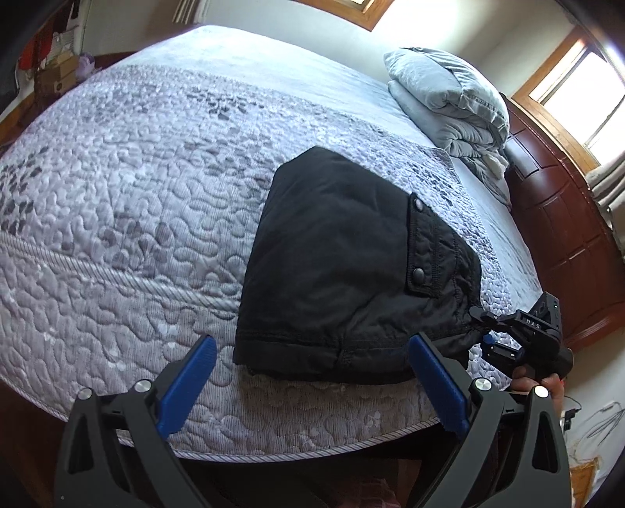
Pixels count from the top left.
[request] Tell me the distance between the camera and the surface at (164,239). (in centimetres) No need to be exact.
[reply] 22 cm
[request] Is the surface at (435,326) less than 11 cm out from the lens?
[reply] No
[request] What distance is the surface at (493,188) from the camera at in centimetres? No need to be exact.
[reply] 95 cm
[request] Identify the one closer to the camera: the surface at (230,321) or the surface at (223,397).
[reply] The surface at (223,397)
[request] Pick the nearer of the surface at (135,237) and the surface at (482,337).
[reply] The surface at (135,237)
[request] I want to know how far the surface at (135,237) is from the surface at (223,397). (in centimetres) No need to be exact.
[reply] 18 cm
